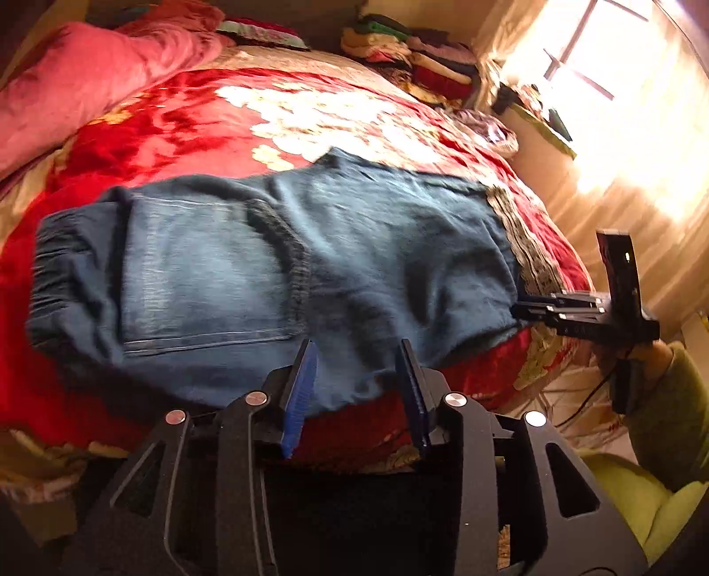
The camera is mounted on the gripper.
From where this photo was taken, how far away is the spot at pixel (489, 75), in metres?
1.388 metres
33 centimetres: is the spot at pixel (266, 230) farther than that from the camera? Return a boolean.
False
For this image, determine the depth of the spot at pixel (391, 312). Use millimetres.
188 millimetres
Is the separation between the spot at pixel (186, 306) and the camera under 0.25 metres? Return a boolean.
True
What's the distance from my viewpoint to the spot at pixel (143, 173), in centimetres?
19.3 centimetres
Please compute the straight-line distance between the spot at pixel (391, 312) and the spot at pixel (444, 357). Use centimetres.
5.2 centimetres
